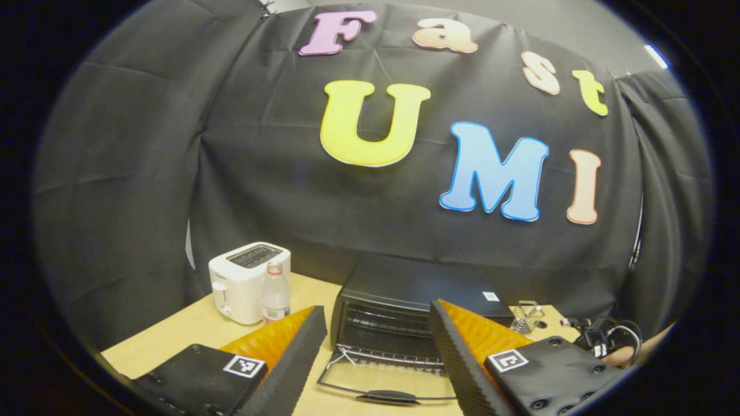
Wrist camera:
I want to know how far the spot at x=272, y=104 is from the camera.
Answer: 0.691 m
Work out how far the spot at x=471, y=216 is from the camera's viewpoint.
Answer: 0.637 m
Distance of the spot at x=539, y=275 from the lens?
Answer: 0.604 m
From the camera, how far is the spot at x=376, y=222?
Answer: 0.684 m
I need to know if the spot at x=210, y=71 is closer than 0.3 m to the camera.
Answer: no
